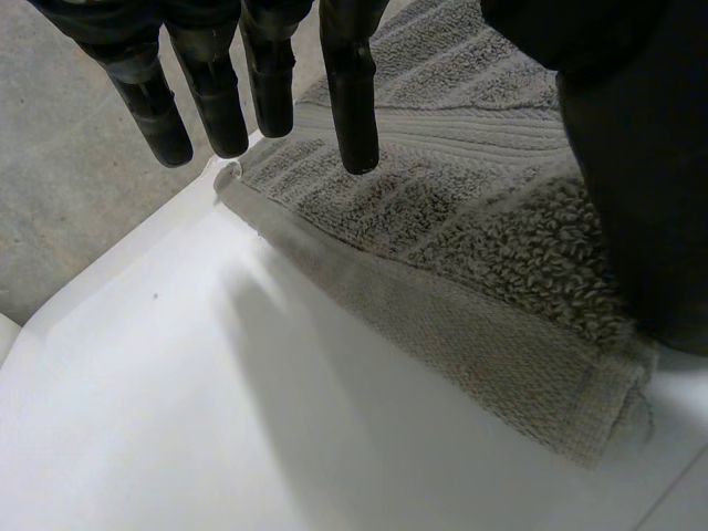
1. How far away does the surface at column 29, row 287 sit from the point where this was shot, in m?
0.490
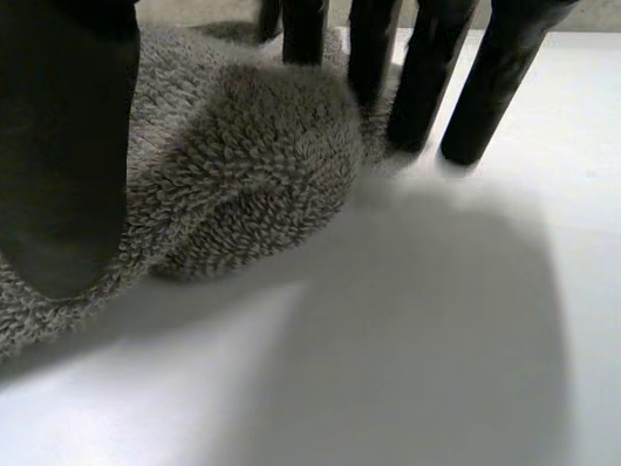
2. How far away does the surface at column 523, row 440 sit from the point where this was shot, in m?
0.187
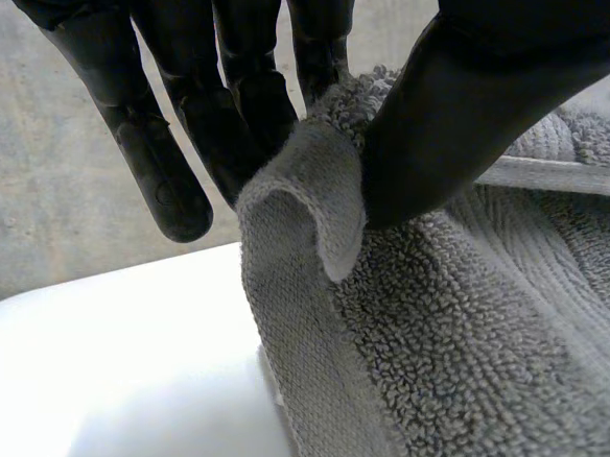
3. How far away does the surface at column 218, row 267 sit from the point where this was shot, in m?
0.474
